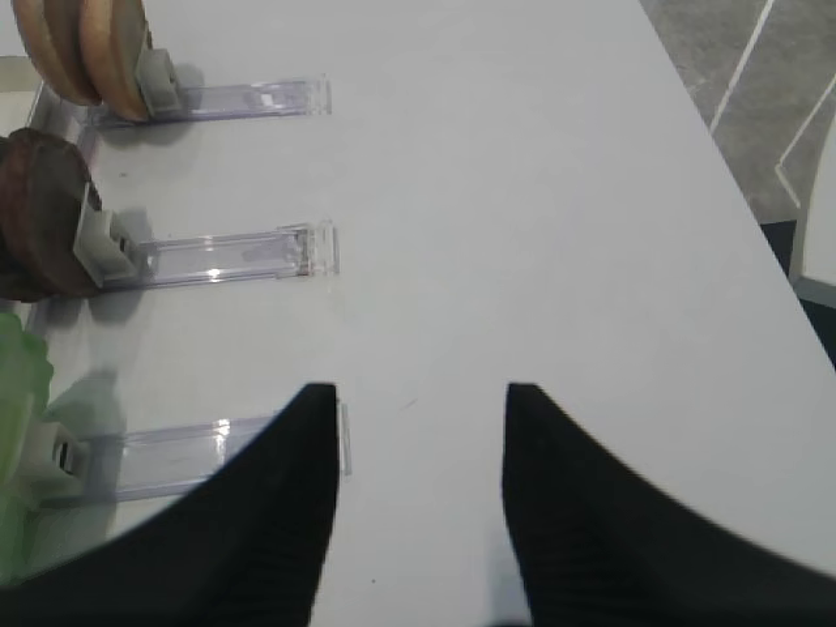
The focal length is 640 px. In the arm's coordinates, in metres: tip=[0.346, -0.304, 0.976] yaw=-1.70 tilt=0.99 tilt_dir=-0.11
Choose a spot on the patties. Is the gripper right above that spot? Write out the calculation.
Patties: at (39, 216)
Where the gripper would land: (427, 605)
Offset right in the image ≈ -0.190 m
Offset up in the image ≈ 0.164 m
Image right, in the arm's axes = (cos(yaw), sin(yaw)) = (cos(-1.70), sin(-1.70)) = (-0.129, -0.992)
Image up, in the arm's axes = (-sin(yaw), cos(yaw)) = (0.992, -0.129)
Move = offset right × image right + offset up × image up = -0.190 × (-0.129, -0.992) + 0.164 × (0.992, -0.129) = (0.187, 0.167) m
Target = tip + move = (0.346, -0.304) + (0.187, 0.167) = (0.533, -0.137) m
Length of the move = √(0.187² + 0.167²) = 0.251 m
Lined up (within 0.02 m)? 0.251 ≥ 0.02, so no
